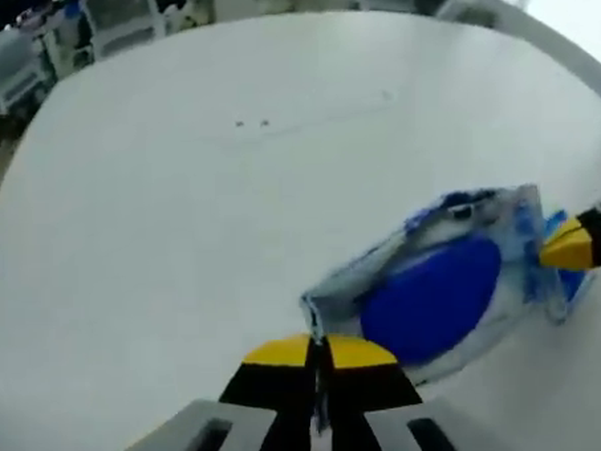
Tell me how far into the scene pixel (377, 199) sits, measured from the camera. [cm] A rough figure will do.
roughly 27 centimeters

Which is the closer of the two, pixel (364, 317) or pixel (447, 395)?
pixel (364, 317)

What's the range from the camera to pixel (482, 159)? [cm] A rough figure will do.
roughly 31 centimeters

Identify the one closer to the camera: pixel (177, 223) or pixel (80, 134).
pixel (177, 223)

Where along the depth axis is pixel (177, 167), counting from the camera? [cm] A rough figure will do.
roughly 30 centimeters

